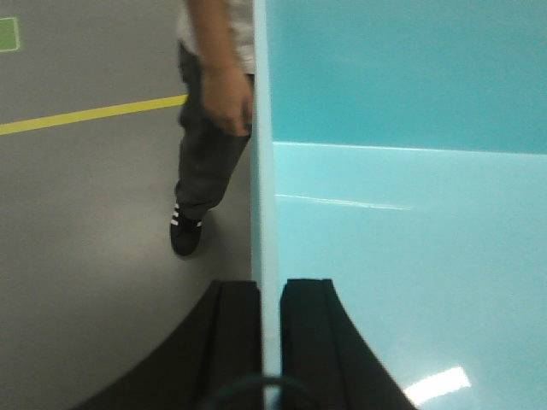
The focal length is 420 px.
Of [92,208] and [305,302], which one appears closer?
[305,302]

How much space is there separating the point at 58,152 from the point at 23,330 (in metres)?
0.667

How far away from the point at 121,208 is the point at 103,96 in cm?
60.2

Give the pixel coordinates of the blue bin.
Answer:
[402, 222]

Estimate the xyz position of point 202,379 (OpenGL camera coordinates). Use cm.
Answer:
(-1.1, -3.5, -7.8)

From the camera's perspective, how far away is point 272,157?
150 millimetres

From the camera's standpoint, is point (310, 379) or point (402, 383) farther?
point (402, 383)

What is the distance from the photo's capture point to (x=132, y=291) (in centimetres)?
126.4

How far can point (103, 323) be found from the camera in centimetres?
119.4

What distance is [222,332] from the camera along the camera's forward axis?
3.67 inches

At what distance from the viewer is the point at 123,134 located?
1.658 m

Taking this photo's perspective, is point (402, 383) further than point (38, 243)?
No

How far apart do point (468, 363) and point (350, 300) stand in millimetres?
62

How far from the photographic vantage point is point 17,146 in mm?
1568

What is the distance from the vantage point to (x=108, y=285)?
1267mm

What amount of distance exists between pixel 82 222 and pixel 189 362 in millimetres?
1435

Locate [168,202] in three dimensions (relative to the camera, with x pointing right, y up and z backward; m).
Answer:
(-0.332, -0.058, -1.476)

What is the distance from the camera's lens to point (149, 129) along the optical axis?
1690mm
